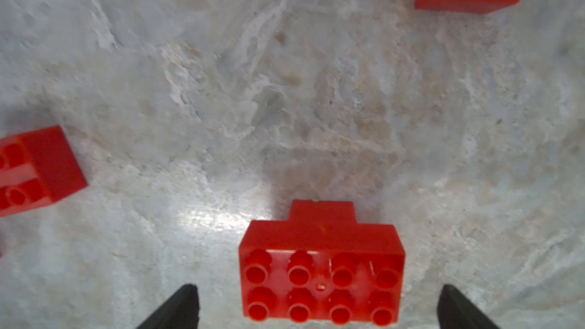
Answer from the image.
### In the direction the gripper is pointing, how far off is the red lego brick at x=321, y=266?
9 mm

